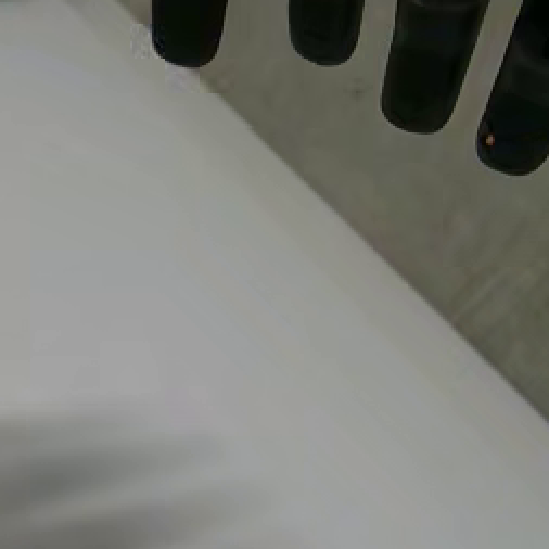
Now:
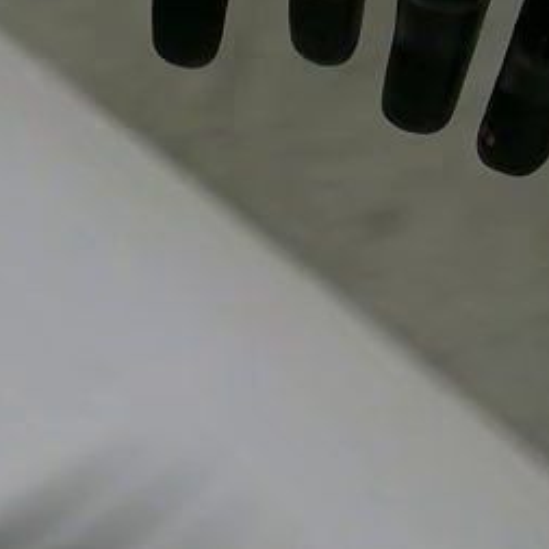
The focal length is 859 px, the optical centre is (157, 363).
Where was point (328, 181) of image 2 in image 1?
out of view
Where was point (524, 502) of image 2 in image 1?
out of view
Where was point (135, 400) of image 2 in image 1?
out of view
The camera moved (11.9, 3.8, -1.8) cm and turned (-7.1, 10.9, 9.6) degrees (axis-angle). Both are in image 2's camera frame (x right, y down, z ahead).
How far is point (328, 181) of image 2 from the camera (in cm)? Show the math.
In image 1: out of view, so can't triangulate
Depth: about 68.3 cm
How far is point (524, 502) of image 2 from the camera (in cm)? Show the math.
In image 1: out of view, so can't triangulate
Depth: about 60.8 cm
